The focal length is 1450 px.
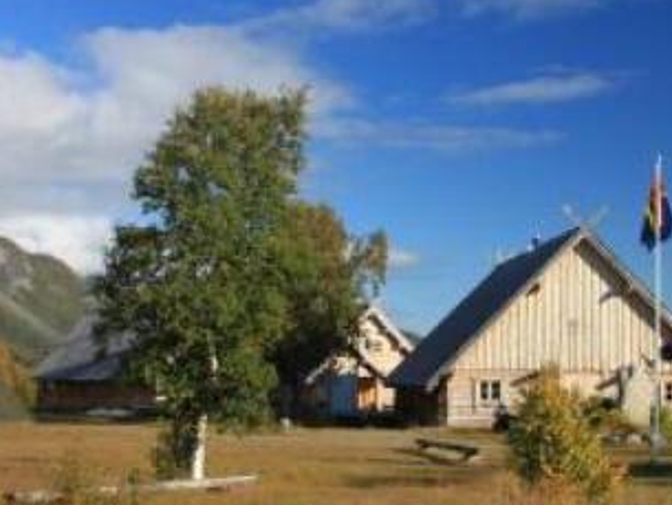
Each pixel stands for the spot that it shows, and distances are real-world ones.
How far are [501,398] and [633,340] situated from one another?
5.85 meters

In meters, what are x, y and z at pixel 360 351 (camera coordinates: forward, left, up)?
(71.58, -1.21, -4.89)

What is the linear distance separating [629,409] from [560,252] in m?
7.59

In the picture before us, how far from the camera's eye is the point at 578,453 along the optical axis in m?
20.0

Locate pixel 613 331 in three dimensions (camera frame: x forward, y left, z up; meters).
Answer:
(57.08, -11.03, -3.16)

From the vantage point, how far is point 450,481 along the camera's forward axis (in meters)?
28.5

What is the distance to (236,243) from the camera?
3000cm

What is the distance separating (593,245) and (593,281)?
5.49ft

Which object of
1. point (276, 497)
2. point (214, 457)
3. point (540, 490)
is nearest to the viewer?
point (540, 490)

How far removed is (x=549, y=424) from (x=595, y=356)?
3752cm

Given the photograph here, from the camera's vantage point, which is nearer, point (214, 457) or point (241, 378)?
point (241, 378)

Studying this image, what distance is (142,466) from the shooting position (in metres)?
33.9

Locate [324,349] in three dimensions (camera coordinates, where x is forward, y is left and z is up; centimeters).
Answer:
(6669, 49, -444)

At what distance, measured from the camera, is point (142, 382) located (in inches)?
1188

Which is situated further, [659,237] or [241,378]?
[659,237]

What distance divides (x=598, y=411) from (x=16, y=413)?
36081mm

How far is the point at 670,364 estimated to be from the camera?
56289 millimetres

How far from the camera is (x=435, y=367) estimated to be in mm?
56290

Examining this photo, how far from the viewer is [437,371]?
55412mm

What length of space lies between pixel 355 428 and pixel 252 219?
3004 centimetres

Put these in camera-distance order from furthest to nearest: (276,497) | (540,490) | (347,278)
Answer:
(347,278)
(276,497)
(540,490)

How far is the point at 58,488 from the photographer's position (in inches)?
785

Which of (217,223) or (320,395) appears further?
(320,395)
